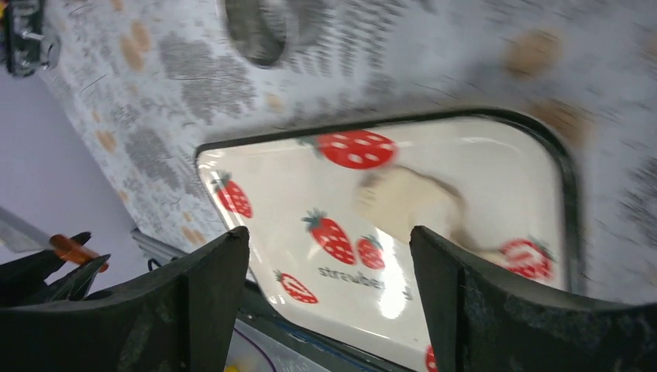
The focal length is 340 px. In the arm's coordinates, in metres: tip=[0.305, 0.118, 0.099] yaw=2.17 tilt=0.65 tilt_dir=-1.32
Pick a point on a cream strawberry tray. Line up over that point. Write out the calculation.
Cream strawberry tray: at (329, 191)
Going straight down, the gripper lands at: (416, 144)
Offset right in the picture ~ -0.069 m
Offset up in the picture ~ -0.071 m
Picture right, in the arm's axes = (cos(yaw), sin(yaw)) = (cos(2.17), sin(2.17)) = (-0.564, 0.826)
Picture up, in the arm's axes = (-sin(yaw), cos(yaw)) = (-0.826, -0.564)
Move = offset right * picture right + offset up * picture up = -0.069 * (-0.564, 0.826) + (-0.071) * (-0.826, -0.564) = (0.098, -0.017) m
Goal = tip + move = (0.305, 0.118) + (0.098, -0.017) = (0.403, 0.101) m
Length of the move = sqrt(0.098**2 + (-0.017)**2) = 0.099 m
Lined up before moving (within 0.02 m)? 0.099 >= 0.02, so no
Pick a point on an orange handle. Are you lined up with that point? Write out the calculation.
Orange handle: at (71, 252)
Going straight down, the gripper lands at: (416, 144)
Offset right in the picture ~ -0.278 m
Offset up in the picture ~ -0.145 m
Picture right, in the arm's axes = (cos(yaw), sin(yaw)) = (cos(2.17), sin(2.17)) = (-0.564, 0.826)
Picture up, in the arm's axes = (-sin(yaw), cos(yaw)) = (-0.826, -0.564)
Move = offset right * picture right + offset up * picture up = -0.278 * (-0.564, 0.826) + (-0.145) * (-0.826, -0.564) = (0.277, -0.148) m
Goal = tip + move = (0.305, 0.118) + (0.277, -0.148) = (0.582, -0.030) m
Length of the move = sqrt(0.277**2 + (-0.148)**2) = 0.314 m
Lined up (within 0.02 m)? 0.314 >= 0.02, so no
